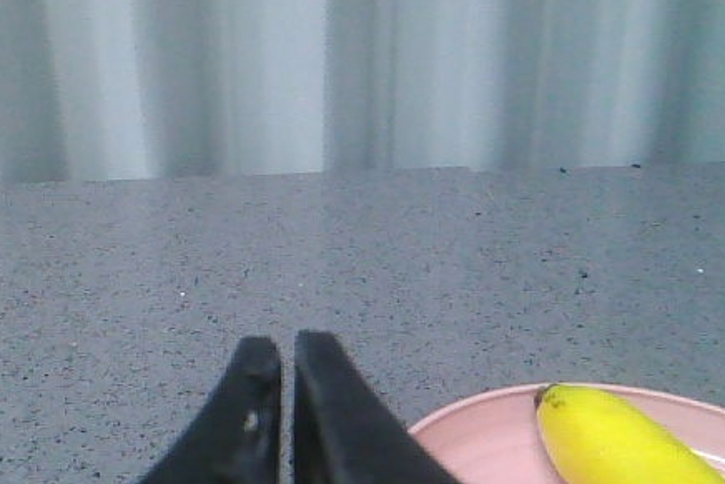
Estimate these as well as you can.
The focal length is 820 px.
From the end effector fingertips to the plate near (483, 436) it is 0.27 meters.
